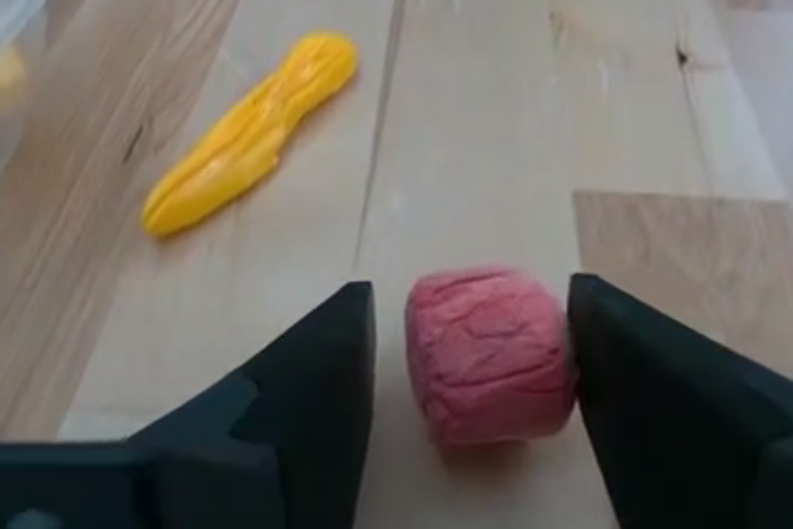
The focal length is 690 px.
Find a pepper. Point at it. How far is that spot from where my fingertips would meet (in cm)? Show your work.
Where the fingertips would meet: at (467, 309), depth ≈ 11.0 cm
Pepper: at (235, 157), depth ≈ 14.4 cm
Forward = object depth − fingertip depth = 14.4 − 11.0 = 3.4 cm
Right of the fingertips ≈ -4.6 cm
Down from the fingertips ≈ -2.6 cm
Total distance = √(forward² + right² + down²) = √(3.4² + (-4.6)² + (-2.6)²) = 6.3 cm
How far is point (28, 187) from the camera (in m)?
0.148
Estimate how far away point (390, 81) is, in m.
0.174
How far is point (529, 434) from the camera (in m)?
0.099
